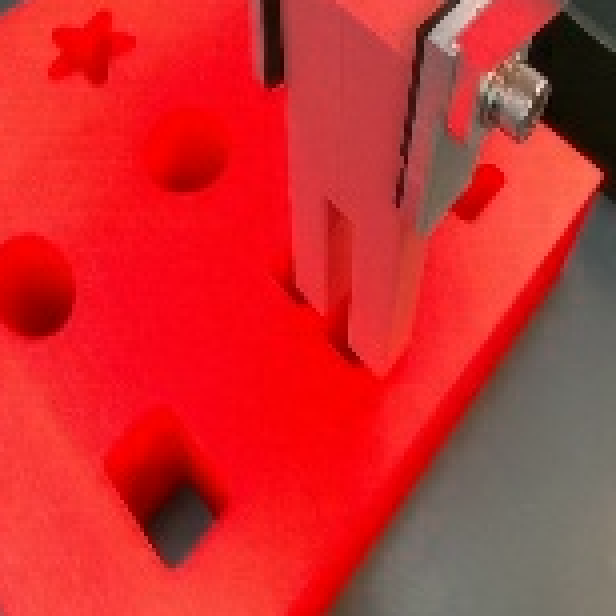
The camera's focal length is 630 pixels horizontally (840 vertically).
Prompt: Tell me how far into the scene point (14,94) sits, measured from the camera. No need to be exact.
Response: Somewhere near 10 in.

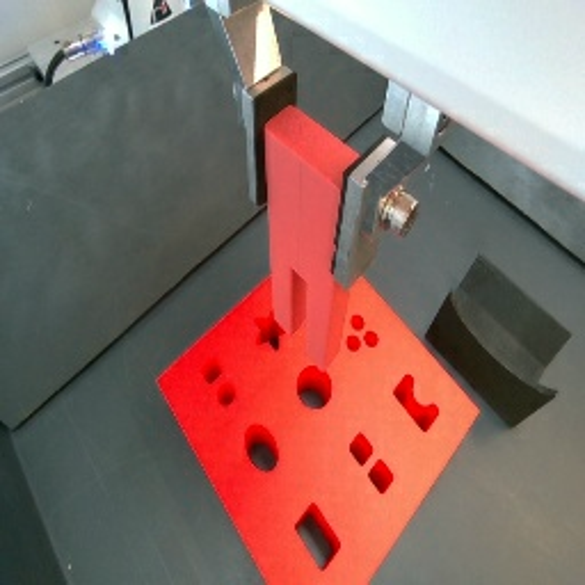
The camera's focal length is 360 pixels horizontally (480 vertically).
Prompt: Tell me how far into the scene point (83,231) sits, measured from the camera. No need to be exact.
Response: Somewhere near 16 in.

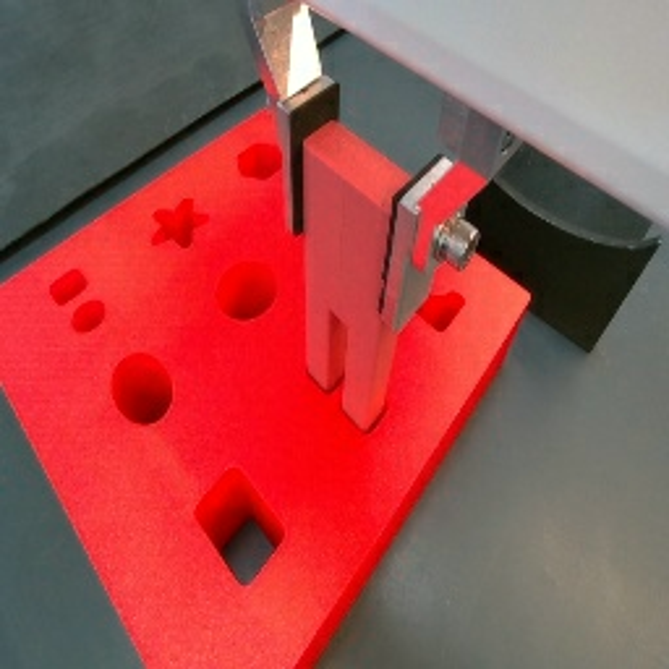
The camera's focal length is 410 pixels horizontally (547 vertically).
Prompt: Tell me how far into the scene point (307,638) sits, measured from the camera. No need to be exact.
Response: Somewhere near 6 in.

